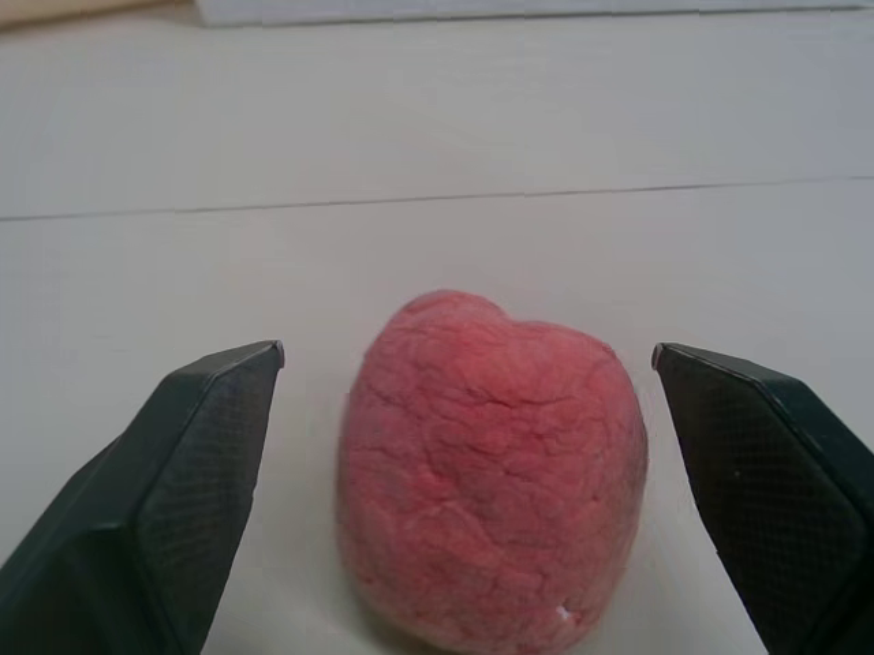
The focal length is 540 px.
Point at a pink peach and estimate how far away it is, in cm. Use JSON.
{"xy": [493, 483], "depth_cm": 7.5}
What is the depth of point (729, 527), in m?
0.074
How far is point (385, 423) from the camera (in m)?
0.082
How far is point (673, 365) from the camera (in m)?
0.086
